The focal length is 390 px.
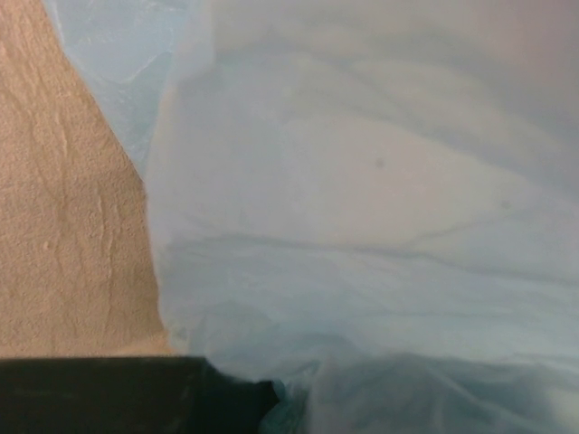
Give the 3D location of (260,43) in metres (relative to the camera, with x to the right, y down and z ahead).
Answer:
(-0.008, -0.046, 0.105)

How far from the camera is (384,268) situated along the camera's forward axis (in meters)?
0.12

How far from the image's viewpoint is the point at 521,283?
4.97 inches

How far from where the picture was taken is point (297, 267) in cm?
12.2

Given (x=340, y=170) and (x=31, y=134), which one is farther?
(x=340, y=170)

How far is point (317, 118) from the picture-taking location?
118 mm

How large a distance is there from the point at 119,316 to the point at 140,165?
0.05 metres

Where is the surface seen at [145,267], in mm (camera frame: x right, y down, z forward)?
(-45, 16, 127)

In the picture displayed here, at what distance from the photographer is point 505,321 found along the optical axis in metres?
0.13

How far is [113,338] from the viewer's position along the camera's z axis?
0.440 ft

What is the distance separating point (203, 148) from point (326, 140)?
0.04 metres

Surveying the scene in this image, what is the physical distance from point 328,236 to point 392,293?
0.03 metres

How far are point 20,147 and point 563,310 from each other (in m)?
0.17

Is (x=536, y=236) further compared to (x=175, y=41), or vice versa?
(x=536, y=236)

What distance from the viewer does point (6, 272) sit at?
110 millimetres

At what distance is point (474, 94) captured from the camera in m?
0.11

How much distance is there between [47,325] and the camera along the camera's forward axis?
122mm

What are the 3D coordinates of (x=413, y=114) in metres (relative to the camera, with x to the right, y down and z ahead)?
(0.038, -0.031, 0.116)

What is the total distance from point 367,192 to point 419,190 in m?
0.02

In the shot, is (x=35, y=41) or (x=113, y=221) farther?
(x=113, y=221)

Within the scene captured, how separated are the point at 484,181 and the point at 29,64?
12.7 cm
